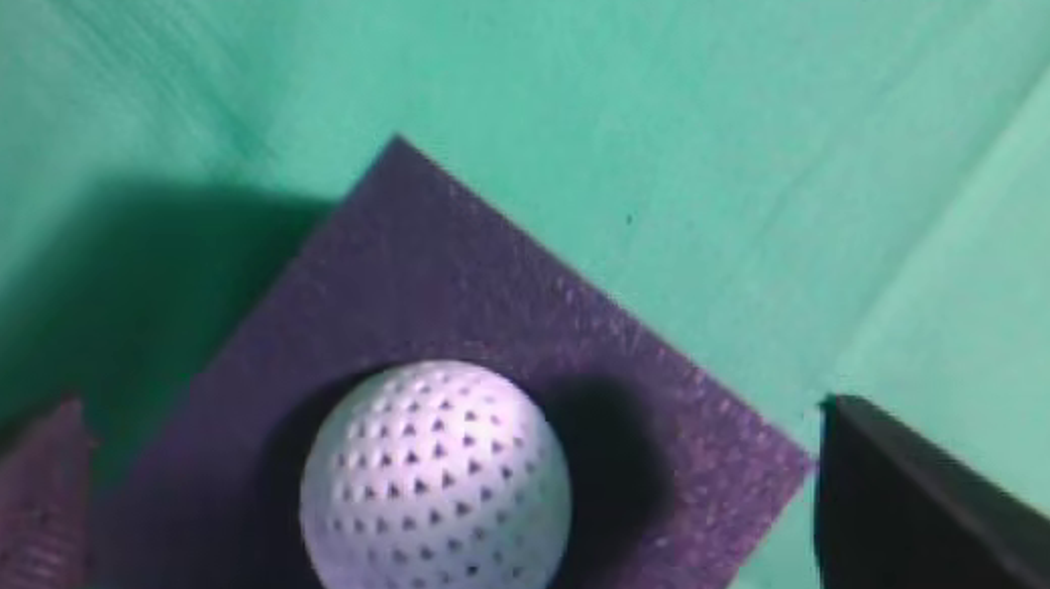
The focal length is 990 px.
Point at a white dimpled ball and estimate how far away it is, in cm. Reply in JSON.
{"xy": [433, 503], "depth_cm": 13.9}
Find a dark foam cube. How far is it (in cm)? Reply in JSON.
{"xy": [651, 374], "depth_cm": 15.5}
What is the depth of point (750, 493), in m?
0.152
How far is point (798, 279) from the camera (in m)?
0.241
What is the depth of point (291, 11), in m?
0.259
